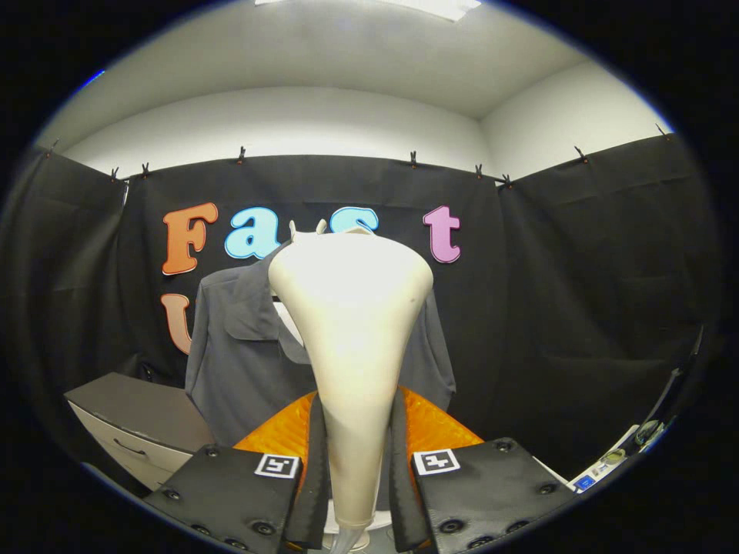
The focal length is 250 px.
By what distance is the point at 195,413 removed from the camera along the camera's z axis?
0.43 m

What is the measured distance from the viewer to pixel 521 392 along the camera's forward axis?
36.14 inches

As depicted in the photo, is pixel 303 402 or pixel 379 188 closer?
pixel 303 402

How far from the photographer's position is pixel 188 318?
89.4cm

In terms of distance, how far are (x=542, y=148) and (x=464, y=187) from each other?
722 mm

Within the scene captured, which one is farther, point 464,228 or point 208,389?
point 464,228

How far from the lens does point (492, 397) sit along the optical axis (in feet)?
3.52

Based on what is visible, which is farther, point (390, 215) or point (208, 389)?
point (390, 215)

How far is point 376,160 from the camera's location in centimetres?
108.7

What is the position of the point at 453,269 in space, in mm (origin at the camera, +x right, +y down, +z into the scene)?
(388, -40, 1097)

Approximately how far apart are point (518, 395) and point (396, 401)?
1241mm

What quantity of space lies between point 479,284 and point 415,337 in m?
0.86

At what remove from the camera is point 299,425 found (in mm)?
95

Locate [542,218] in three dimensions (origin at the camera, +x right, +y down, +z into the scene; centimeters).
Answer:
(85.8, -33.2, 97.0)

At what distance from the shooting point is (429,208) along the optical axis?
1111 mm

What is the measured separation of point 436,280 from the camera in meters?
1.07

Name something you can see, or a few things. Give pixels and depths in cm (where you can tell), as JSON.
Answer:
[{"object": "grey button-up shirt", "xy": [243, 354], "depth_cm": 33.7}, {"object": "grey-topped white drawer cabinet", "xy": [139, 428]}, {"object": "cream-white garment steamer", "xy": [351, 324], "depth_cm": 12.6}, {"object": "cable", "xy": [636, 442]}]

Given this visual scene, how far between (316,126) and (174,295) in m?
1.23
